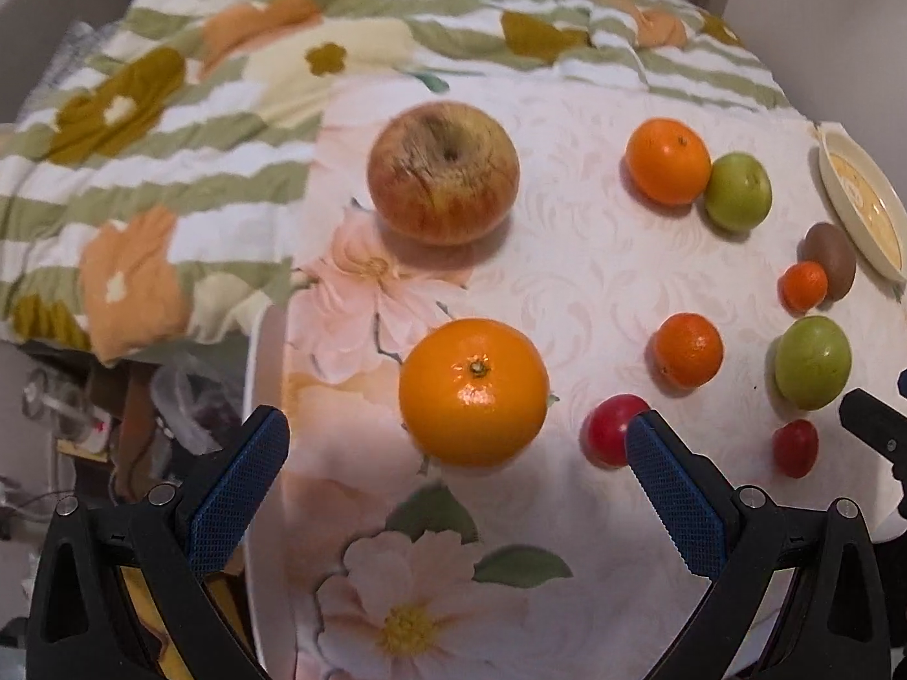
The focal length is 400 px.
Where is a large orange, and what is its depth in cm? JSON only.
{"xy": [472, 391], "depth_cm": 13.2}
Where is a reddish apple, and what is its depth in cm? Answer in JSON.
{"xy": [443, 181], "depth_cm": 16.0}
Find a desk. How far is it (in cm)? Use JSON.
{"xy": [525, 631], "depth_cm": 13.0}
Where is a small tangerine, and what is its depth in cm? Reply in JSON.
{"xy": [688, 349], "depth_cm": 16.0}
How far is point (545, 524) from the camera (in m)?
0.153
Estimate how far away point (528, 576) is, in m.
0.142
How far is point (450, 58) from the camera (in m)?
0.574
